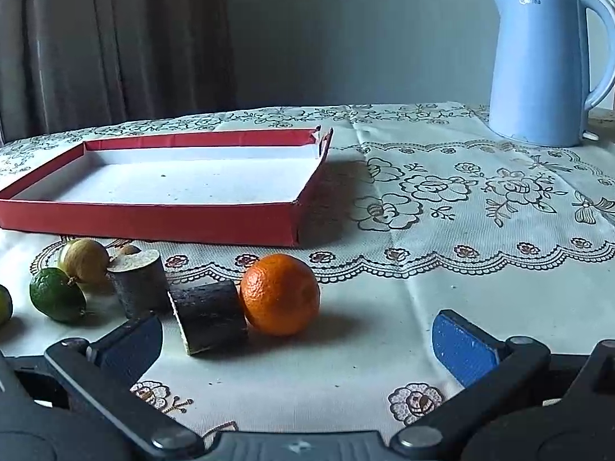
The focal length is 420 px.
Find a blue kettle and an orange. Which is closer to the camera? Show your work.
Blue kettle: pixel (540, 102), depth ≈ 48.1 cm
Orange: pixel (278, 290), depth ≈ 20.5 cm
Depths: 20.5 < 48.1
Answer: orange
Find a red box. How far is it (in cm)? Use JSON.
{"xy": [241, 188], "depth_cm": 40.3}
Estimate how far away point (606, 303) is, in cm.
21.1
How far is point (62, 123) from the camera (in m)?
0.83
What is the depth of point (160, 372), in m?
0.19
